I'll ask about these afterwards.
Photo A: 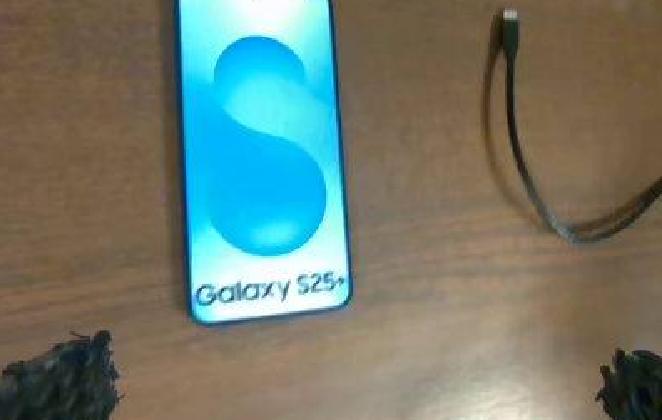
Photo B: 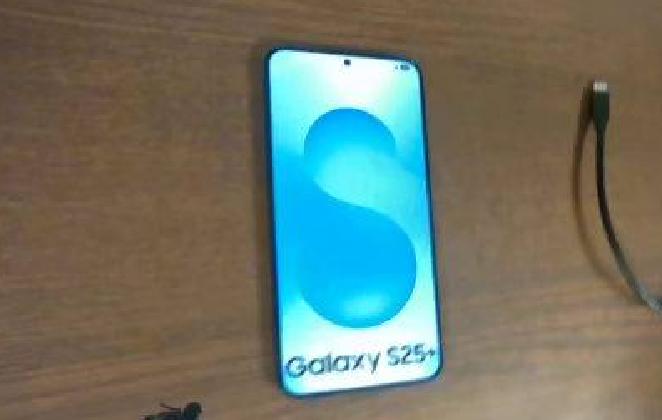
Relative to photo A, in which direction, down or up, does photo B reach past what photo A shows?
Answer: Up.
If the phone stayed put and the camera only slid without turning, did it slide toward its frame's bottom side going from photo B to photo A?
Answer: Yes.
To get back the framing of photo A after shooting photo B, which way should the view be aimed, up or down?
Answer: Down.
